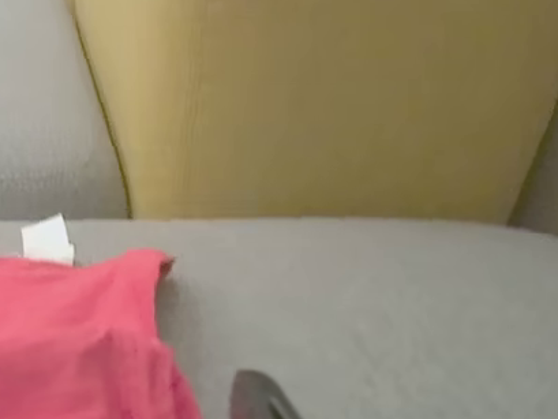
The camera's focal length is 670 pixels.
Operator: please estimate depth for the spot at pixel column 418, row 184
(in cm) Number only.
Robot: 58
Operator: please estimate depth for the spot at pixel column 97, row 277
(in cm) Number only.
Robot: 30
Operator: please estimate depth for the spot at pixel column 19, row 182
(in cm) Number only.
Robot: 55
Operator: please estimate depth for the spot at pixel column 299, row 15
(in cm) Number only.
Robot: 50
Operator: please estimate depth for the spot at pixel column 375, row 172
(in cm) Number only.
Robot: 56
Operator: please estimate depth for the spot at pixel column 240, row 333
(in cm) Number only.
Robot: 30
